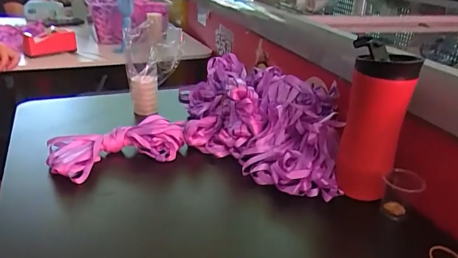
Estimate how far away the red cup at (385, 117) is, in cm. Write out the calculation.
Edges: (385, 44), (343, 191)
True span ≈ 20.0 cm
Span in the image = √((385 − 343)² + (191 − 44)²) = 153 px
Focal length ≈ 380 px
Depth = focal length × true span / span in the image = 380 × 20.0 / 153 = 49.7 cm
